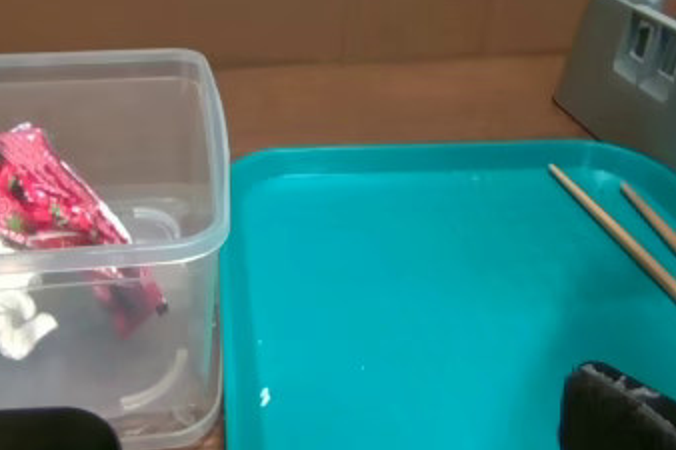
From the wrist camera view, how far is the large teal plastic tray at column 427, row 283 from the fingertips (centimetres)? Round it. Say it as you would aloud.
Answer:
Twenty-eight centimetres
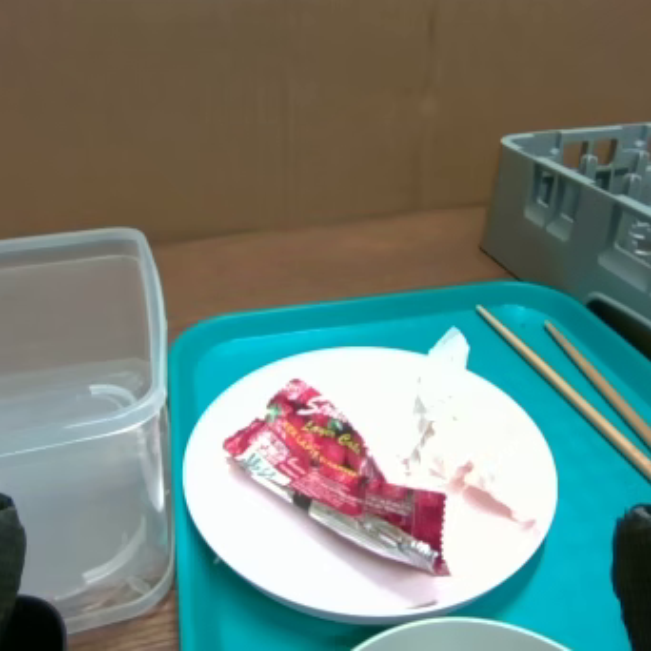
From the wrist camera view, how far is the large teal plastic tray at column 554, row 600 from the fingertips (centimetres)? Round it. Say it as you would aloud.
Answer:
Twenty-two centimetres
